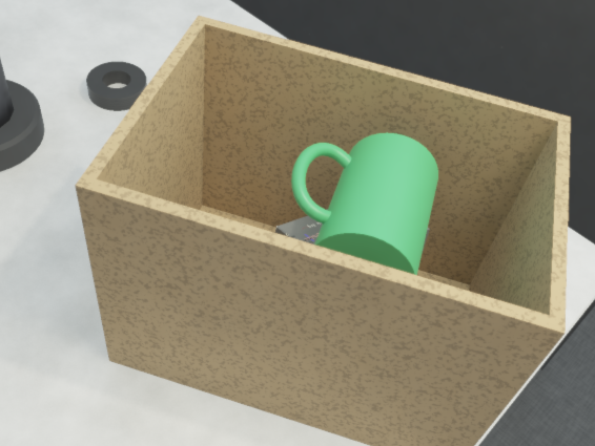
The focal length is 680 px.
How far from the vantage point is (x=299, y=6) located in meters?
1.333

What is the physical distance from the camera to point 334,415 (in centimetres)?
53.4

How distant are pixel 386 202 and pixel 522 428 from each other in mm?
1005

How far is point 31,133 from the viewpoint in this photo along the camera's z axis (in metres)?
0.697

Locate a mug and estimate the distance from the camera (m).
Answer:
[374, 199], 0.458 m

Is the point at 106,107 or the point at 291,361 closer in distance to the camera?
the point at 291,361

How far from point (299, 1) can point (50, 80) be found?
0.661 m

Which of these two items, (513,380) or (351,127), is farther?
(351,127)

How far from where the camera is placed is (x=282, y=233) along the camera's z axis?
20.89 inches

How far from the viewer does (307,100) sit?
558 mm

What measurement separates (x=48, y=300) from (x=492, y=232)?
0.403 meters

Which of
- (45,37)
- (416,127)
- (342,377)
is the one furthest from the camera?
(45,37)

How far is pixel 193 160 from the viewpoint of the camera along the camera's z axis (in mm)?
616

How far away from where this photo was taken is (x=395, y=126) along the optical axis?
0.552 metres

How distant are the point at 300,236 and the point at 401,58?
0.780m

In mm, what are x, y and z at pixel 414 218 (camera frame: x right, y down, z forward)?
(80, -3, 463)

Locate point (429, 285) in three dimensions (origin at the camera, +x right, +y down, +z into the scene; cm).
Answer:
(7.7, 3.7, 39.3)

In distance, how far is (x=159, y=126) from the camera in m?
0.499
